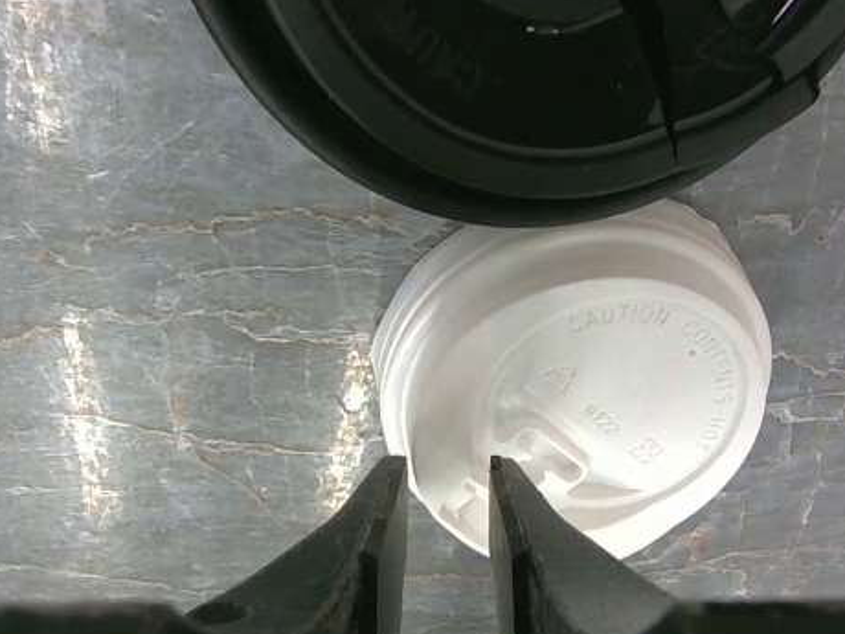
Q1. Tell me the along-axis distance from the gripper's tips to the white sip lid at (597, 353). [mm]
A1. about 15 millimetres

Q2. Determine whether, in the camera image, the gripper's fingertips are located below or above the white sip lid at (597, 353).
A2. below

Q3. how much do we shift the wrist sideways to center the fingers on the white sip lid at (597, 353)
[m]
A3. 0.030 metres to the right

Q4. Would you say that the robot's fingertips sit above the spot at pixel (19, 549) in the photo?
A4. yes

